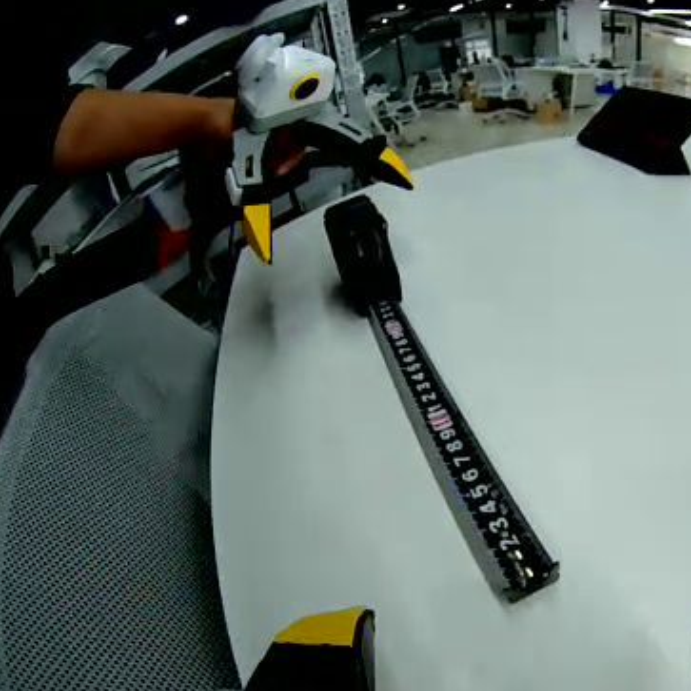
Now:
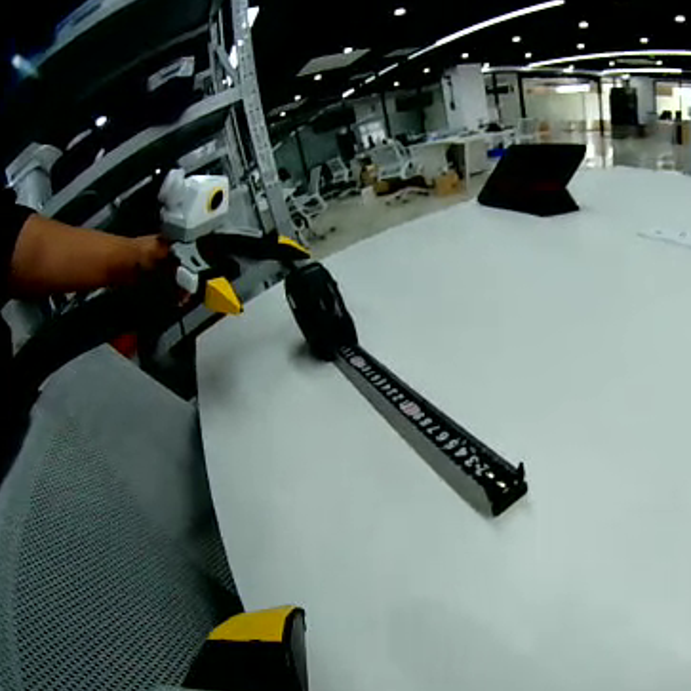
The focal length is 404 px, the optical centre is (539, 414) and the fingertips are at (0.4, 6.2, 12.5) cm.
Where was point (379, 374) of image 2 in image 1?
[411, 346]
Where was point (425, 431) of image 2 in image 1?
[436, 424]
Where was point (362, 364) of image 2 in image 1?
[396, 331]
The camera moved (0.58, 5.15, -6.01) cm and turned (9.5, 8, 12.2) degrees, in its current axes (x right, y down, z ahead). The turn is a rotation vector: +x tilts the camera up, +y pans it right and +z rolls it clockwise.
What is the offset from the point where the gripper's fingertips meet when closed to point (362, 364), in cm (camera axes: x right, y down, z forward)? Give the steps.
Same point in image 1: (396, 331)
Lens distortion: noticeable, but triangulation still works here
Corrected for the turn = (396, 331) rotated by (-9.5, -8, -12.2) degrees = (324, 435)
Disparity in y = 435 - 364 = 71 px
Pixels from centre = 435 - 414 = 21 px
Depth = (focal length * move down - pixels from centre * move ahead) / disparity = (404 * 5.15 - 21 * (-6.01)) / 71 = (2080.6 - (-126.21)) / 71 = 2206.81 / 71 = 31.1 cm
Right of the camera ~ -14.7 cm
Down from the camera ~ -4.2 cm
From the fingertips = (right, down, depth) - fingertips = (-14.7, -4.2, 31.1) - (0.4, 6.2, 12.5) = (-15.1, -10.4, 18.6) cm
Between the fingers? no
